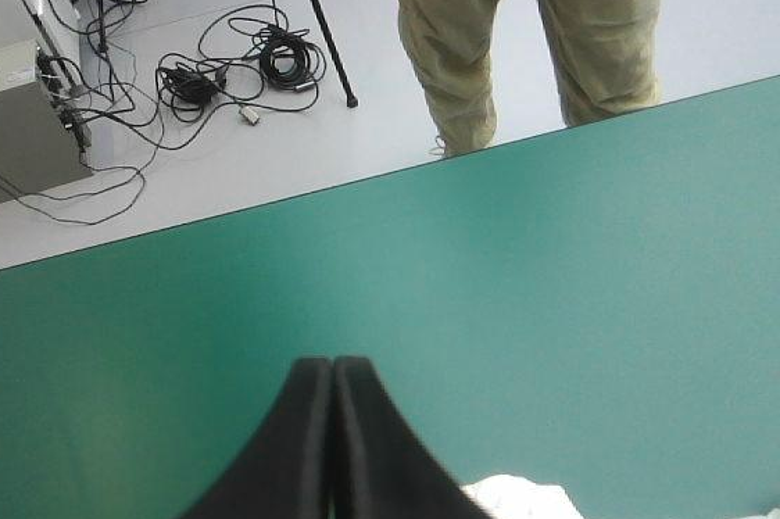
the T-shirt @ x=544, y=516 lateral offset from jaws (cm; count left as positive):
-13.2
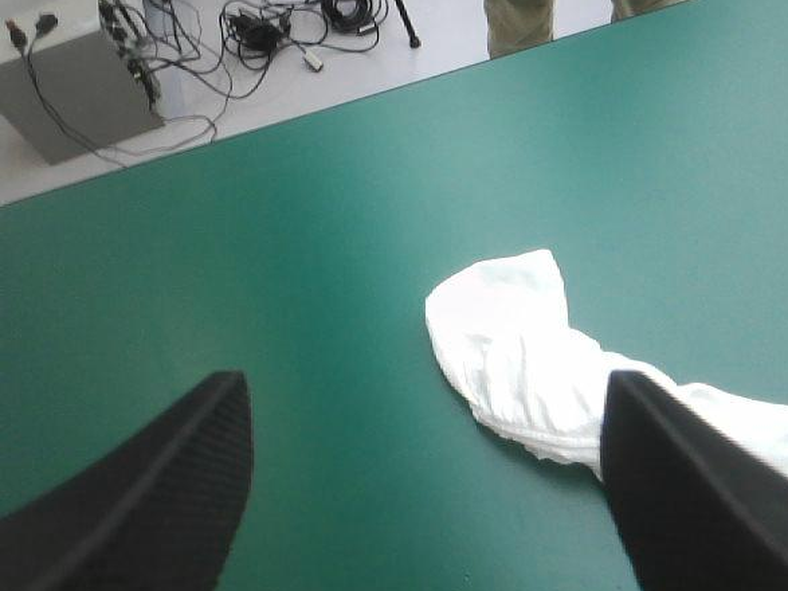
the T-shirt @ x=517, y=357 lateral offset from jaws (cm; count left as positive):
-6.6
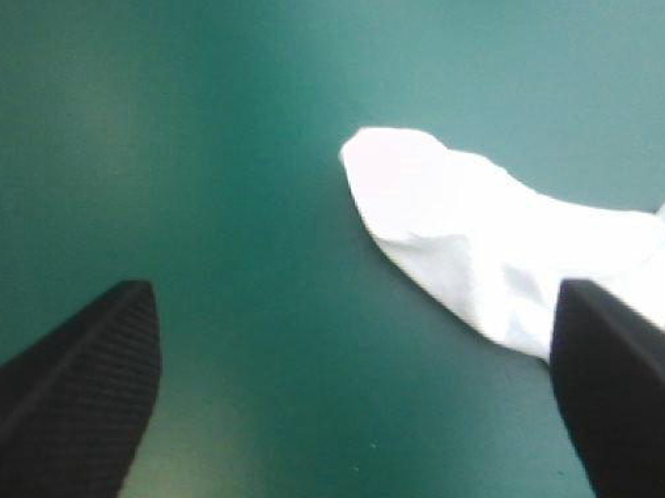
the T-shirt @ x=464, y=226 lateral offset from jaws (cm; count left as positive):
-5.8
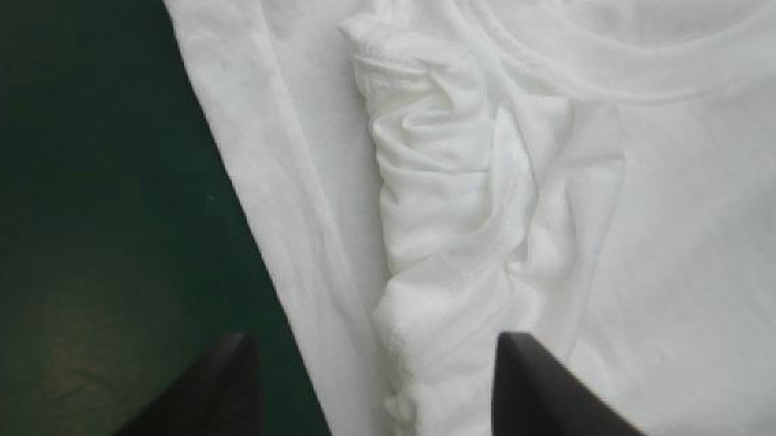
the collar @ x=626, y=47 lateral offset from jaws (cm; positive means left):
-9.8
